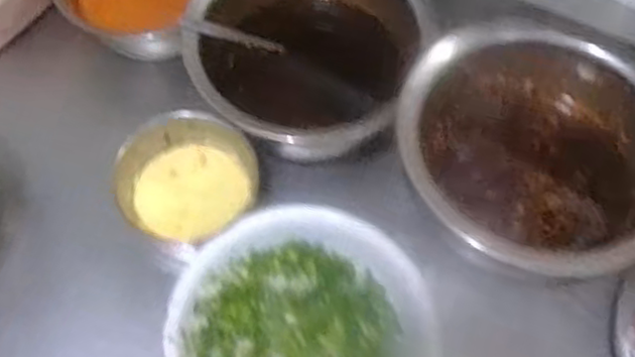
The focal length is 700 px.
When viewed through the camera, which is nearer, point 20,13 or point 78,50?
point 20,13

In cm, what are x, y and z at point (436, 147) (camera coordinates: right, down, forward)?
(12.4, -3.3, 74.7)

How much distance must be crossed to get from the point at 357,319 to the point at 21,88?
59.0 centimetres

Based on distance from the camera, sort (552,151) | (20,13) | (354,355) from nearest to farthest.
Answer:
(354,355) < (552,151) < (20,13)

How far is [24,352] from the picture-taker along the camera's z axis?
2.394 feet

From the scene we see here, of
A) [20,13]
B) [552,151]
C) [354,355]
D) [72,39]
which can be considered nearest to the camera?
[354,355]

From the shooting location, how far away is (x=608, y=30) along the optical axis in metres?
0.689

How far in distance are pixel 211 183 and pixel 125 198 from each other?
9.7cm

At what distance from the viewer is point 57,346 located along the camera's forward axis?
729 mm

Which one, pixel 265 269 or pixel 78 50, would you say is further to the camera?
pixel 78 50

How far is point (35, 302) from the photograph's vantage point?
0.745 meters

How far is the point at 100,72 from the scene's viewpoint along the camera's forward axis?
98.0 centimetres

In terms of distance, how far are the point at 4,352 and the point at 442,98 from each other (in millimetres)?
539

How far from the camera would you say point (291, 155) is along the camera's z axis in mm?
816

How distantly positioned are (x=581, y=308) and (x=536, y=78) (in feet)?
0.808

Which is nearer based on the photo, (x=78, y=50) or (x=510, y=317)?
(x=510, y=317)

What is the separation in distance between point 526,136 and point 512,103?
40 mm

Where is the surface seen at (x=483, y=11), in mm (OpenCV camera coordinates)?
(174, -178, 748)

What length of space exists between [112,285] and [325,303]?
0.230 metres

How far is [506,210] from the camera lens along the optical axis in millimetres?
743

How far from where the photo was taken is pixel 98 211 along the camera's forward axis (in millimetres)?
757

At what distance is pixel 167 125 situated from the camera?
748 millimetres

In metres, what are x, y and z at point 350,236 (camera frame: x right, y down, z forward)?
(0.032, 0.059, 0.735)
